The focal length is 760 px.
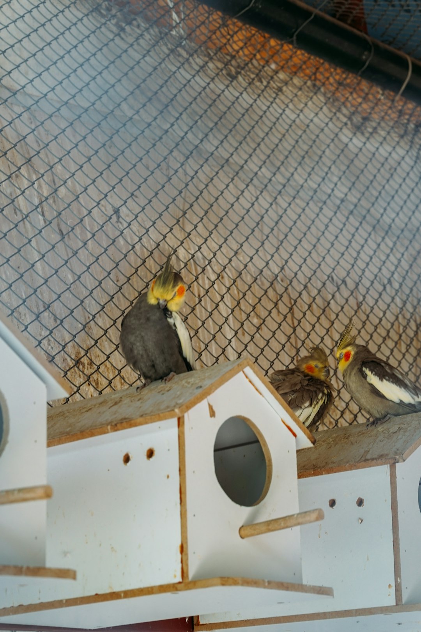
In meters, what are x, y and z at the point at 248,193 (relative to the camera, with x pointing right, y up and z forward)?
(0.19, 0.62, 3.84)

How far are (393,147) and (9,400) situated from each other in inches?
139

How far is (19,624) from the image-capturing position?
75.0 inches

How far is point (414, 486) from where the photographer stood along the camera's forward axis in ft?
7.14

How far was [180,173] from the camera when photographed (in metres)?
3.59

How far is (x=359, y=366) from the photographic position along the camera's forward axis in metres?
2.78

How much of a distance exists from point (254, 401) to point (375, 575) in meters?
0.62

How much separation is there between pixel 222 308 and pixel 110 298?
0.65m

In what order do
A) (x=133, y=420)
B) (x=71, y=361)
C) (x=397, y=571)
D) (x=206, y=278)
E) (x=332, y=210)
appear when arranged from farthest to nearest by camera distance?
(x=332, y=210) > (x=206, y=278) > (x=71, y=361) > (x=397, y=571) > (x=133, y=420)

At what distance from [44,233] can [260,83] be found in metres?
1.75

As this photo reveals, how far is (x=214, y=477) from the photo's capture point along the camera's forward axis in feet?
5.61

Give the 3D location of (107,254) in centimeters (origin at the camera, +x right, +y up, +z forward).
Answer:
(-43, 26, 313)

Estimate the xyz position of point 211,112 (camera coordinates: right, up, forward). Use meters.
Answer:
(0.00, 1.02, 3.79)

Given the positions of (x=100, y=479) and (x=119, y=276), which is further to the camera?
(x=119, y=276)

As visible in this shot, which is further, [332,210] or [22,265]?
[332,210]

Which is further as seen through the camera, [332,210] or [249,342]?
[332,210]

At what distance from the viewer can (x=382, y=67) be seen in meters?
4.23

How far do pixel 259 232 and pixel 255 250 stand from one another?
163mm

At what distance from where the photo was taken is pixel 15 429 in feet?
4.97

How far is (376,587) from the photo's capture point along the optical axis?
80.9 inches

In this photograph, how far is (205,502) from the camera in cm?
166

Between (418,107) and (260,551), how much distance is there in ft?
11.8

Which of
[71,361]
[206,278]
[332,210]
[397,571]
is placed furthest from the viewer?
[332,210]
